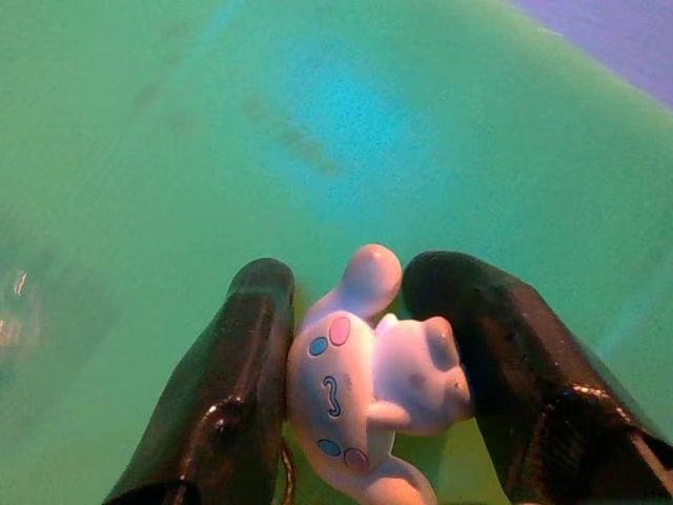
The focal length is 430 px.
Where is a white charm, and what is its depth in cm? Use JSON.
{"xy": [373, 385], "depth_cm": 7.8}
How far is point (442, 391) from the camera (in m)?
0.07
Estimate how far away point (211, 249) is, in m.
0.12
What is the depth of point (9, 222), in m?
0.12
